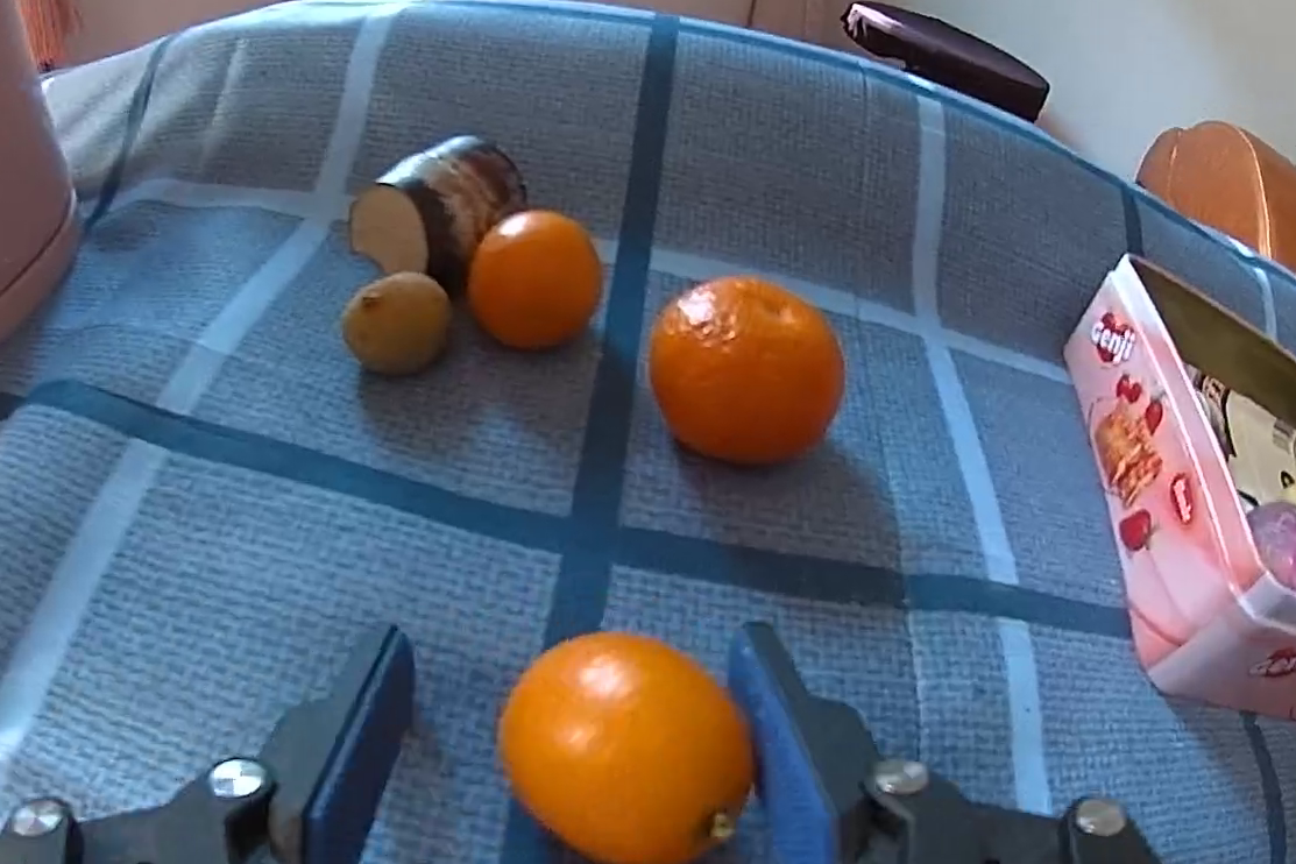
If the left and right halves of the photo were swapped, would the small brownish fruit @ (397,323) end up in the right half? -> Yes
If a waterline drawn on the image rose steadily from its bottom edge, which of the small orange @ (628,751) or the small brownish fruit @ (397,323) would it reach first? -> The small orange
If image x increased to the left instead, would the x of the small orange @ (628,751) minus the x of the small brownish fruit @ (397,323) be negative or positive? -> Negative
